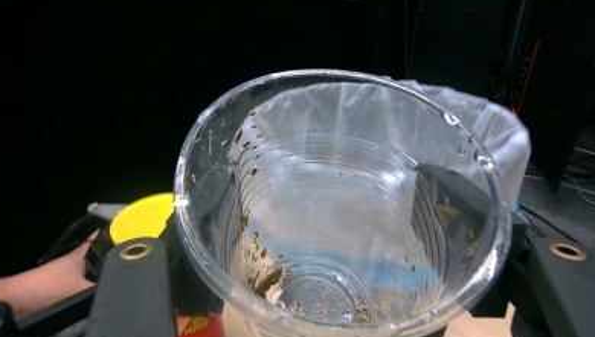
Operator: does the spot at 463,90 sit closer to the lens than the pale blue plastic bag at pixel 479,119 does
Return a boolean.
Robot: False
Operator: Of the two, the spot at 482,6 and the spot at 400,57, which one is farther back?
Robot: The spot at 400,57
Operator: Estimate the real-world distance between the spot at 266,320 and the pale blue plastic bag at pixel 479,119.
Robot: 0.31m
